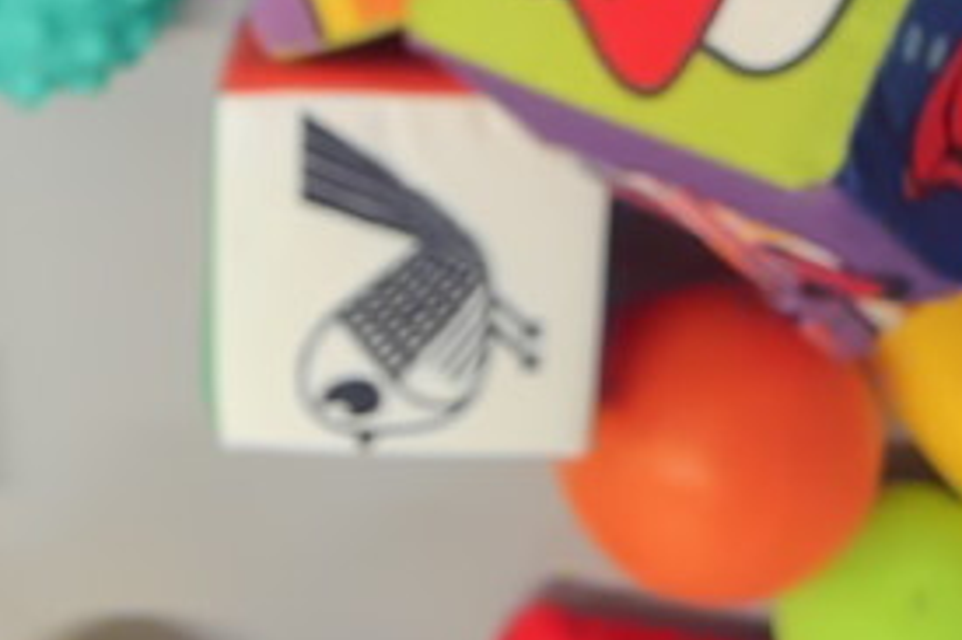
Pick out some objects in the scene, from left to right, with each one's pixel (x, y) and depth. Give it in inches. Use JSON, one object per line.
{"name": "colorful fabric cube", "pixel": [404, 267], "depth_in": 13.8}
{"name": "orange ball", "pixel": [729, 459], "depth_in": 14.6}

